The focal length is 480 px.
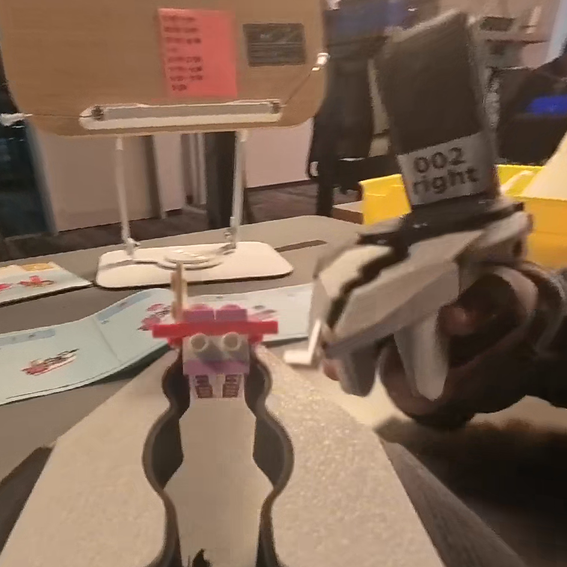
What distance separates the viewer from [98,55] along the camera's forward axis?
0.526 m

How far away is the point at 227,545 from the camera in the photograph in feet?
0.632

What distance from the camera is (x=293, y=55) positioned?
621 millimetres

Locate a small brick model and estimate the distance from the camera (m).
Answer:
[216,353], 0.115 m

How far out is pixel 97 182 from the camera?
13.499ft

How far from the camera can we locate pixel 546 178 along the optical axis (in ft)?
1.660

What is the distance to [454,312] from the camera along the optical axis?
0.237 m

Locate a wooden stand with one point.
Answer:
[144,10]

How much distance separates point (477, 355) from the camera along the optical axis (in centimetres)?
25.3
